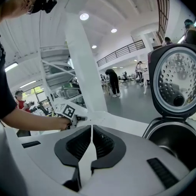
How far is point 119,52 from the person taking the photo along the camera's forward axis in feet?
15.400

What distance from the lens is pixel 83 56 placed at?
0.643 m

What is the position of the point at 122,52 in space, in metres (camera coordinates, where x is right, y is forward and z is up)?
(2.469, 4.545, 4.325)

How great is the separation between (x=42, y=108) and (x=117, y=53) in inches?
286.90

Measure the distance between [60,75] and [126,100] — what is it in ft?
7.106

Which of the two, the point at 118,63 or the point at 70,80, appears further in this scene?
the point at 118,63

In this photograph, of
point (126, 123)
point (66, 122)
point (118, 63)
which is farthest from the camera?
point (118, 63)

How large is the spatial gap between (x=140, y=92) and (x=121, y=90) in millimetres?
1074

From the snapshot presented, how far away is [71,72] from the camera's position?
802mm

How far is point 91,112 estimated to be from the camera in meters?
0.877

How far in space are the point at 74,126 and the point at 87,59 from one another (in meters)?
0.783

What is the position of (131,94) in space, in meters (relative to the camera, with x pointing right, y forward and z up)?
(1.459, 2.365, 0.139)

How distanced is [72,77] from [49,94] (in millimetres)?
767

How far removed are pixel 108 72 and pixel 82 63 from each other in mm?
1936

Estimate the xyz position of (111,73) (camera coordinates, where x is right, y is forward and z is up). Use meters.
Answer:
(0.595, 2.292, 1.025)

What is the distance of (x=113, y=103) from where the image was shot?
6.916ft

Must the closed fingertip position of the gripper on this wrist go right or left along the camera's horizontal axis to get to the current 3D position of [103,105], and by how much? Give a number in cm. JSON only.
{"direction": "right", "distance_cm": 11.3}

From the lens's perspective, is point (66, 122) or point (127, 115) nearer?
point (66, 122)

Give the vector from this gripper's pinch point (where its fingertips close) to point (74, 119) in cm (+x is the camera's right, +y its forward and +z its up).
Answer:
(-9.9, 16.6, -5.8)

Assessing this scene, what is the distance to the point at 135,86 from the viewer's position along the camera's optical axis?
326.6 cm

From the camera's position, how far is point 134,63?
4328 millimetres

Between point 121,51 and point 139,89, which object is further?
point 121,51

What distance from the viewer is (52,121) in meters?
0.196

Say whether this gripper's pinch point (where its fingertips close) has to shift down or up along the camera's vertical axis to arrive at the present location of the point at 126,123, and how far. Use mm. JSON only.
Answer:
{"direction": "down", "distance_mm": 173}

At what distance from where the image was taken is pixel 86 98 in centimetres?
83.6

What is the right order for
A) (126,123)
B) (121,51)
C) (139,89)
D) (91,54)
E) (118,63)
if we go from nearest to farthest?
(126,123) < (91,54) < (139,89) < (121,51) < (118,63)

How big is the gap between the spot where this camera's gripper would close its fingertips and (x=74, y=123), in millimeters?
205
